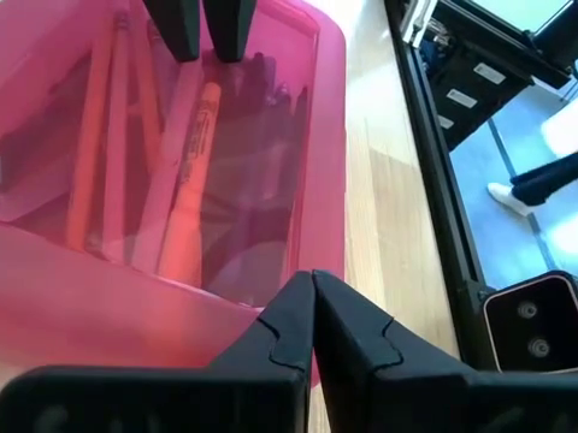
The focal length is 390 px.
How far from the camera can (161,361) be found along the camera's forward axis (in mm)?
96

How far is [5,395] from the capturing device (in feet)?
0.112

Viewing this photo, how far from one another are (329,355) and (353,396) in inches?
0.64

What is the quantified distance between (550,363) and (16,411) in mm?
212

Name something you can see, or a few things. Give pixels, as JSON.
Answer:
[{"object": "supply box", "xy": [114, 181]}]

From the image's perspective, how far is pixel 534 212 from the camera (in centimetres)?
198.5

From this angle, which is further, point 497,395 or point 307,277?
point 307,277

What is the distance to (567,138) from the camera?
2549mm

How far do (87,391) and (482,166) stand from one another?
2.215 metres

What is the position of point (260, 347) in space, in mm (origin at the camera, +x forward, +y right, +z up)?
(64, -5, -21)

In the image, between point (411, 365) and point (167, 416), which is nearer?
point (167, 416)

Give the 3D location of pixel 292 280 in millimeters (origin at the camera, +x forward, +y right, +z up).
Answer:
(98, 1, -16)

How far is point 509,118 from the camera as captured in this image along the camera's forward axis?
242.7 centimetres

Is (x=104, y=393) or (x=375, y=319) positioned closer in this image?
(x=104, y=393)

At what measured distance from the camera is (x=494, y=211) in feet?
6.046

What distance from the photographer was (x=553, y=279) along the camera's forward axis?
192 mm

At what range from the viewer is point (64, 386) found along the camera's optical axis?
3.4 cm
